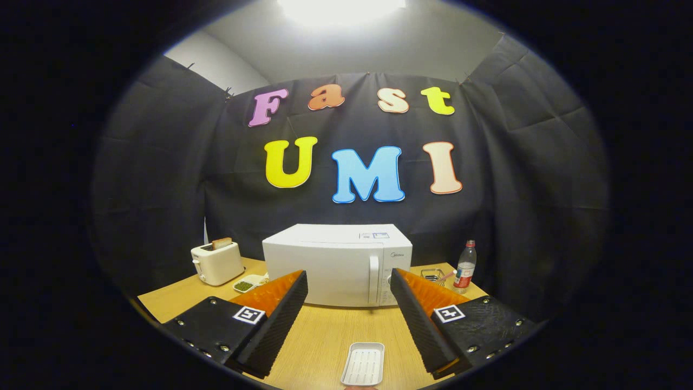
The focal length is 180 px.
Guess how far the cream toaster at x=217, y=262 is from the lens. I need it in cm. about 49.0 cm
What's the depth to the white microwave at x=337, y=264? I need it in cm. about 42.6 cm
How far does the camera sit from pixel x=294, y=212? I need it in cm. about 89.3 cm
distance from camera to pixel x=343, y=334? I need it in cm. about 32.2 cm
